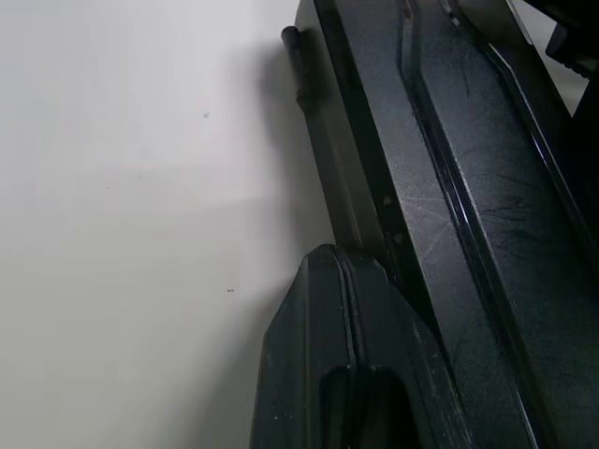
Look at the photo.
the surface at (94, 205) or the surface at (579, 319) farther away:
surface at (94, 205)
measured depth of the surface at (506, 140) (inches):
4
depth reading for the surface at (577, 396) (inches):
3
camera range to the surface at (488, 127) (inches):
4
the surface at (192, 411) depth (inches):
3
